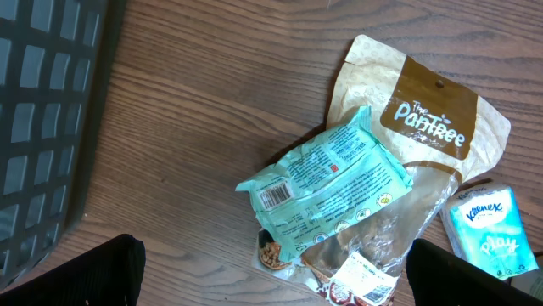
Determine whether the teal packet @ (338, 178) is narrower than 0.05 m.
no
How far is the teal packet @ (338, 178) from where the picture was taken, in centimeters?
21.4 cm, roughly.
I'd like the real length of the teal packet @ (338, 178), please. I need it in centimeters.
Estimated 11.5 cm.
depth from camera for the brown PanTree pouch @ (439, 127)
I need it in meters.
Approximately 0.206 m.
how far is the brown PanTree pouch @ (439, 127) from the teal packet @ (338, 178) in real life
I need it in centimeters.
approx 8.5 cm
